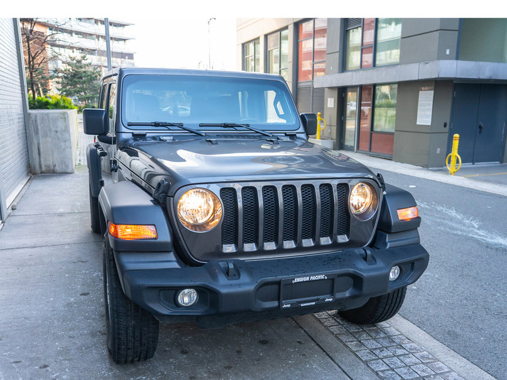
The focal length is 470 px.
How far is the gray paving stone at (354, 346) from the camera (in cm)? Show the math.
Edges: (345, 344), (367, 349)
True size: about 17.8 cm
Size in pixels = sqrt((367 - 345)^2 + (349 - 344)^2) = 23 px
Distance from the camera = focal length * true size / size in pixels = 470 * 17.8 / 23 = 363.7 cm
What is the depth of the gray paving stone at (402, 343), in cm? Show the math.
Edges: (391, 337), (411, 350)
True size: about 19.5 cm
Size in pixels = sqrt((411 - 391)^2 + (350 - 337)^2) = 24 px
Distance from the camera = focal length * true size / size in pixels = 470 * 19.5 / 24 = 381.9 cm
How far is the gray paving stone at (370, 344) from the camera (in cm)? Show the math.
Edges: (361, 340), (381, 345)
True size: about 16.5 cm
Size in pixels = sqrt((381 - 361)^2 + (345 - 340)^2) = 21 px
Distance from the camera = focal length * true size / size in pixels = 470 * 16.5 / 21 = 369.3 cm
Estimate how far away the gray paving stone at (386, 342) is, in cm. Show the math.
Edges: (376, 338), (396, 343)
True size: about 16.4 cm
Size in pixels = sqrt((396 - 376)^2 + (343 - 338)^2) = 21 px
Distance from the camera = focal length * true size / size in pixels = 470 * 16.4 / 21 = 367.0 cm
